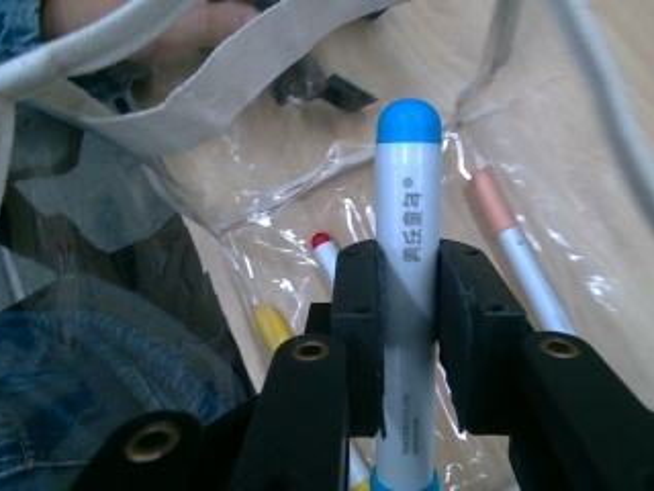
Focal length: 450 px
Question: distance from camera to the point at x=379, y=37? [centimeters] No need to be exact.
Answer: about 35 centimeters

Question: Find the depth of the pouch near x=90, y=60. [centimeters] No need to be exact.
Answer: about 12 centimeters

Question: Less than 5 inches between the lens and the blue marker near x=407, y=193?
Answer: yes

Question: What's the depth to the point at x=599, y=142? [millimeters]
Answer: about 303 millimeters

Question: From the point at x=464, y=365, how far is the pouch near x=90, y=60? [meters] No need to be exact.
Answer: about 0.12 meters

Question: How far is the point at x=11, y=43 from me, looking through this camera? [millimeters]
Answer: about 283 millimeters

